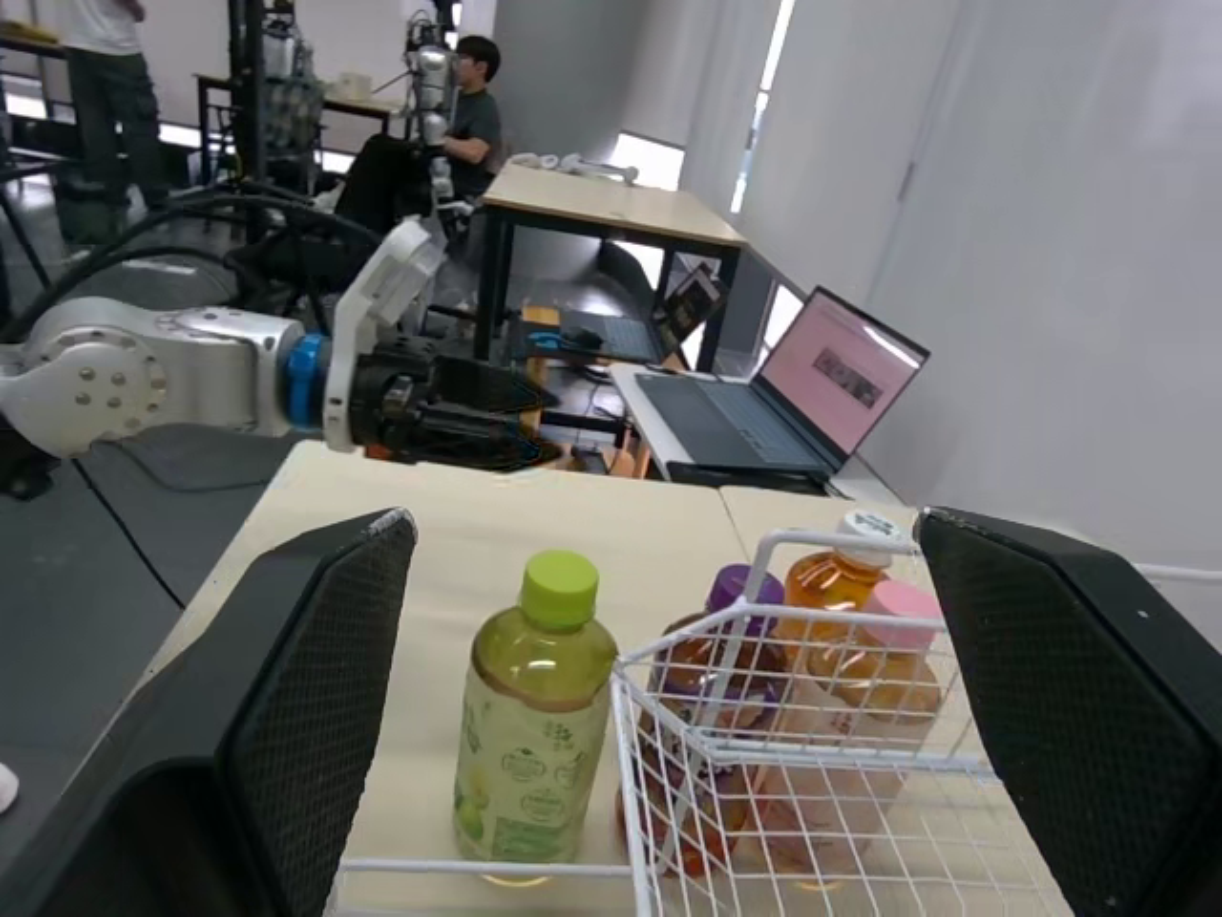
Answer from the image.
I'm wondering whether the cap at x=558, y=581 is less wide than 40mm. Yes
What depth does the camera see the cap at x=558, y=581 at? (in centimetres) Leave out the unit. 30.5
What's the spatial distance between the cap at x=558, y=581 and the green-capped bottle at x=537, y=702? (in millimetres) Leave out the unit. 49
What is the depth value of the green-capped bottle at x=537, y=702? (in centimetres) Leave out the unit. 30.1
